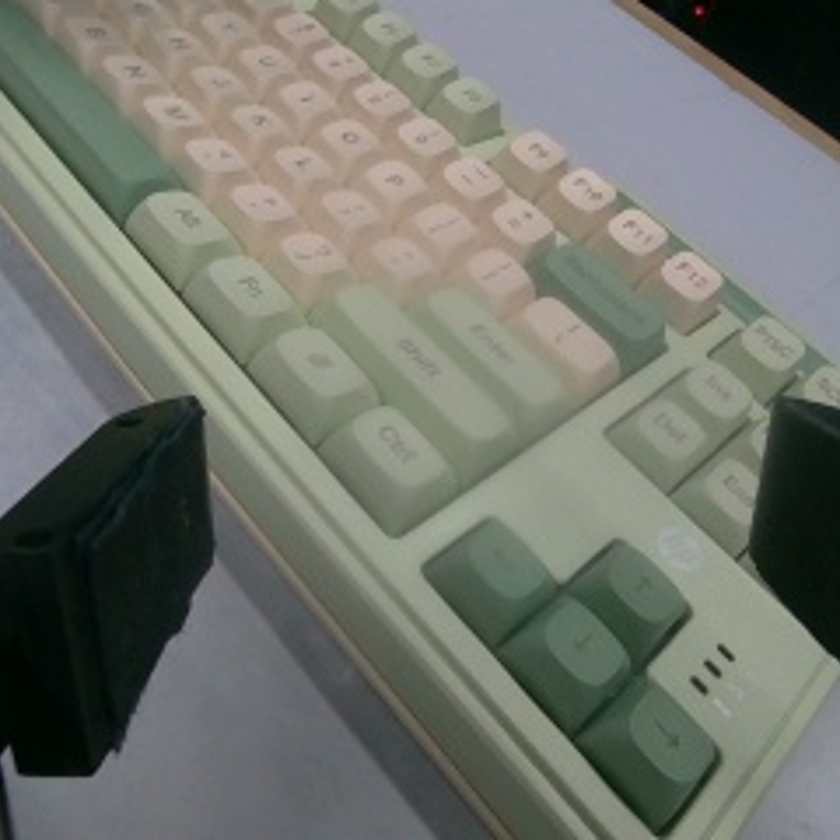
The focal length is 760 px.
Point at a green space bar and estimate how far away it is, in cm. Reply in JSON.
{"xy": [75, 117], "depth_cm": 17.6}
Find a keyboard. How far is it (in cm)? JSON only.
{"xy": [481, 369], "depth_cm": 16.3}
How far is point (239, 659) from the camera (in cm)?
13.7
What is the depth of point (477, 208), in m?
0.198
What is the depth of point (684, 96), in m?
0.387
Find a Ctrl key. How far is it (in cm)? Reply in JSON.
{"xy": [379, 453], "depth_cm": 14.1}
